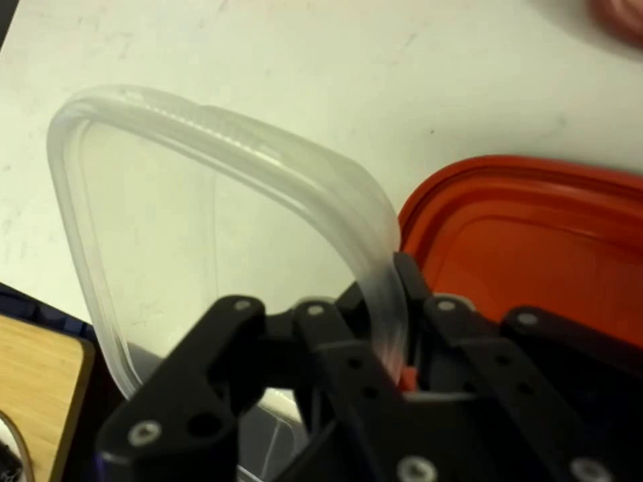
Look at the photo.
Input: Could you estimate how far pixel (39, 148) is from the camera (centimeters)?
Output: 46.2cm or so.
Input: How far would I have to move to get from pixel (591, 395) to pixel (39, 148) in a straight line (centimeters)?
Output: Roughly 49.8cm.
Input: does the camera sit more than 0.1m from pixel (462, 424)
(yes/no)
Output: No.
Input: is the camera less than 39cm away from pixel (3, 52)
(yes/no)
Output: No.
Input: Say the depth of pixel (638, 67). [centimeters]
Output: Roughly 27.5cm from the viewpoint.
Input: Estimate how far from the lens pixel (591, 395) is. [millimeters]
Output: Pixel (591, 395) sits about 109mm away.
